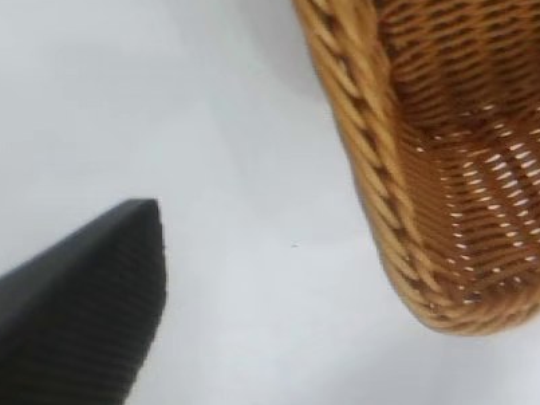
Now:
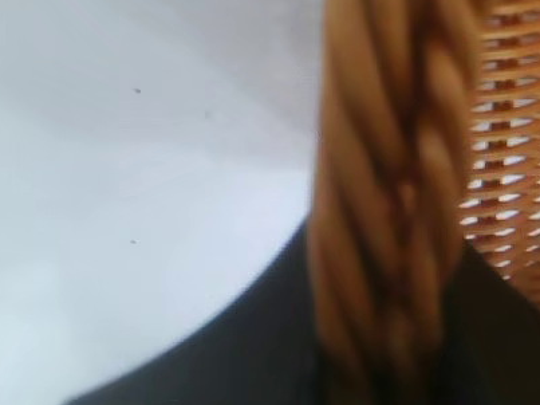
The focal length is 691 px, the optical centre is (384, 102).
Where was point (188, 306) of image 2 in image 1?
[276, 131]
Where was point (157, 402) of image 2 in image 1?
on the gripper
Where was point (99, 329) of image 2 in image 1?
[207, 129]
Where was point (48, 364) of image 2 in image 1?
[162, 147]
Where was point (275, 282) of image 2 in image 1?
on the gripper
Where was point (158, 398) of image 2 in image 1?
on the gripper
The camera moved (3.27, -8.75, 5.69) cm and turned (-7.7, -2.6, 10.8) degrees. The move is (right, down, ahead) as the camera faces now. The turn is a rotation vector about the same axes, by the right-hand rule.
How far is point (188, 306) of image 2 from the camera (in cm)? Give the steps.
Same point in image 1: (276, 131)
Lens distortion: small
Without the rotation = (276, 131) rotated by (7.7, 2.6, -10.8) degrees = (306, 55)
Parallax in y = 55 - 306 = -251 px
Pixels from centre = 55 - 102 = -47 px
Depth = (focal length * move down - pixels from centre * move ahead) / parallax = (691 * (-8.75) - (-47) * 5.69) / (-251) = (-6046.25 - (-267.43)) / (-251) = -5778.82 / (-251) = 23.0 cm
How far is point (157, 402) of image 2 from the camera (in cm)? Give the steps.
Same point in image 1: it moves with the camera, so can't triangulate
Depth by eye ~ 5.8 cm
